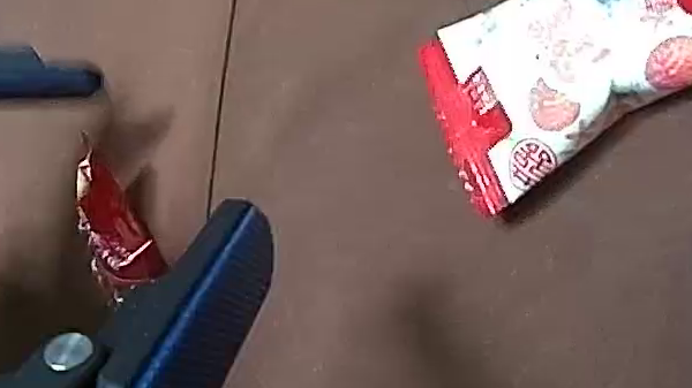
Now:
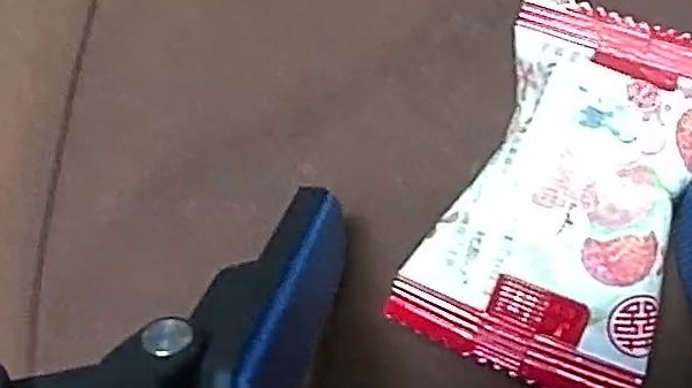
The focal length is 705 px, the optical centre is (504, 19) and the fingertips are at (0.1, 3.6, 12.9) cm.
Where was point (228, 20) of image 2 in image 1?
out of view
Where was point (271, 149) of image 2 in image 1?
[370, 77]
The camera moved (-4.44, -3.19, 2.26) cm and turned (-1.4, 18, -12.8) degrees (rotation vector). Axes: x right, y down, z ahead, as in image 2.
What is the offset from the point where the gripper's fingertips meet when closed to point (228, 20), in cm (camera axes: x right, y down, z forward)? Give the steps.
Same point in image 1: out of view, so can't triangulate
Estimated depth ≈ 16.0 cm
Right of the camera ≈ -6.6 cm
Down from the camera ≈ 0.0 cm
Offset = (right, down, depth) - fingertips = (-6.6, 0.0, 16.0) - (0.1, 3.6, 12.9) = (-6.7, -3.6, 3.1) cm
If I closed now, would that point be between the fingertips? no
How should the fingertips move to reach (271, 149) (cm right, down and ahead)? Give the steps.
Same point in image 1: (370, 77)
Lens distortion: small
Without the rotation = (370, 77) rotated by (1.4, -18, 12.8) degrees = (110, 4)
Shift in x = 110 - 271 = -161 px
Pixels from centre = 110 - 504 = -394 px
Depth = (focal length × move right - pixels from centre × move ahead) / shift = (705 × (-4.44) - (-394) × 2.26) / (-161) = (-3130.2 - (-890.44)) / (-161) = -2239.76 / (-161) = 13.9 cm
Right of the camera ≈ -4.8 cm
Down from the camera ≈ 2.7 cm
Offset = (right, down, depth) - fingertips = (-4.8, 2.7, 13.9) - (0.1, 3.6, 12.9) = (-4.9, -0.9, 1.0) cm
If I closed now, would that point be between the fingertips? maybe
